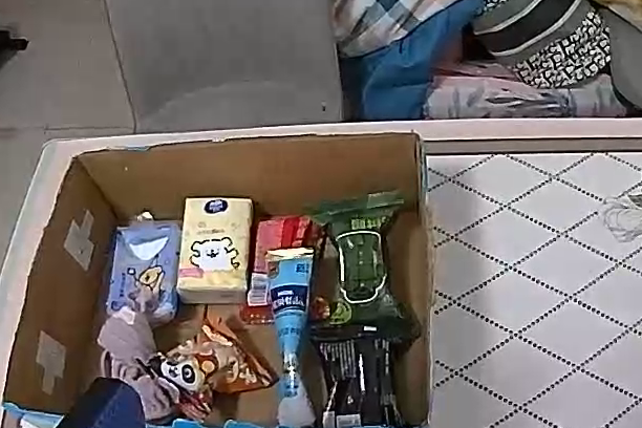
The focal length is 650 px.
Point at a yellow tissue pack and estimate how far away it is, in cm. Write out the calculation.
Pixel: (214, 261)
Edge pixels: (210, 304), (219, 197)
Apparent span = sqrt((219 - 210)^2 + (304 - 197)^2) = 107 px
Actual span: about 9.7 cm
Distance = focal length * actual span / apparent span = 650 * 9.7 / 107 = 58.9 cm
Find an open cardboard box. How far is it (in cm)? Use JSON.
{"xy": [46, 283], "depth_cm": 49.2}
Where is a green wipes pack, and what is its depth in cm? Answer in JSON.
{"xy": [367, 263], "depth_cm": 52.2}
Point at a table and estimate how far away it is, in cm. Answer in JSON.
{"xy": [623, 326], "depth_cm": 54.1}
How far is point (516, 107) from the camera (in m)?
1.192
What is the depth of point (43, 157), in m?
0.684
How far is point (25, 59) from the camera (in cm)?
184.5
